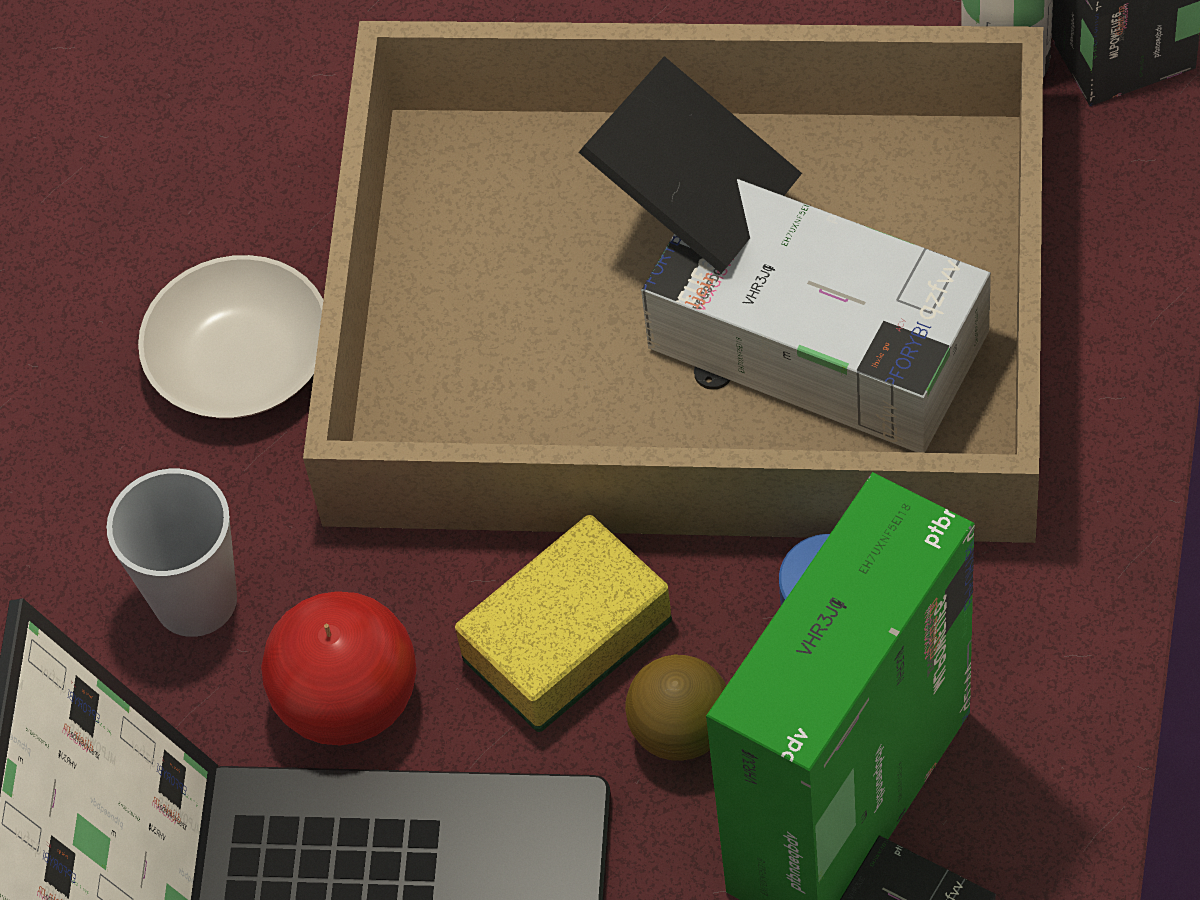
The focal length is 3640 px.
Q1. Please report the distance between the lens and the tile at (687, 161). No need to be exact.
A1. 2.1 m.

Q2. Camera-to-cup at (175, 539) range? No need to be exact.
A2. 2.0 m.

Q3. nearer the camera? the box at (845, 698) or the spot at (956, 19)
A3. The box at (845, 698).

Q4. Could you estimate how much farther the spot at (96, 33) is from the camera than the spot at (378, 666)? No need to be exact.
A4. 0.3 m.

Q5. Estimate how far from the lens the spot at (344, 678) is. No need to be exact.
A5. 1.9 m.

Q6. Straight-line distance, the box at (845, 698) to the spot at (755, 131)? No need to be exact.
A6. 0.5 m.

